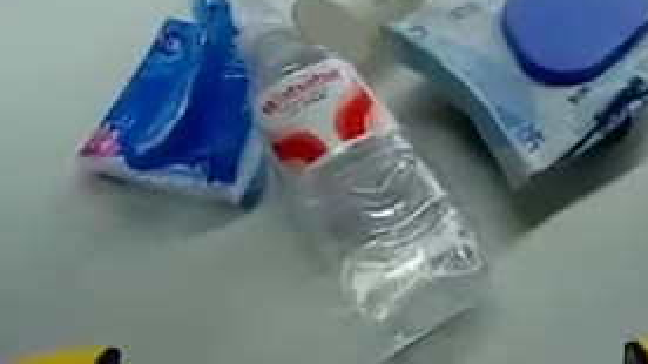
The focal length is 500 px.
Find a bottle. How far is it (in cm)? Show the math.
Pixel: (365, 191)
Opposite edges: (291, 203), (404, 136)
Apparent size = sqrt((404 - 291)^2 + (203 - 136)^2) = 131 px
Actual size: about 5.2 cm
Depth = focal length * actual size / apparent size = 500 * 5.2 / 131 = 19.8 cm
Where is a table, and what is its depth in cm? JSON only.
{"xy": [548, 351], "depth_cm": 18.3}
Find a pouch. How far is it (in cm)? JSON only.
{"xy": [557, 45], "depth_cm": 24.0}
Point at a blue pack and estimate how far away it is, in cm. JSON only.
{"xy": [170, 102], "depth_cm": 24.4}
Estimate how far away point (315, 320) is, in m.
0.200
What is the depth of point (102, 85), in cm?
30.1
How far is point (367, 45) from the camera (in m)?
0.261
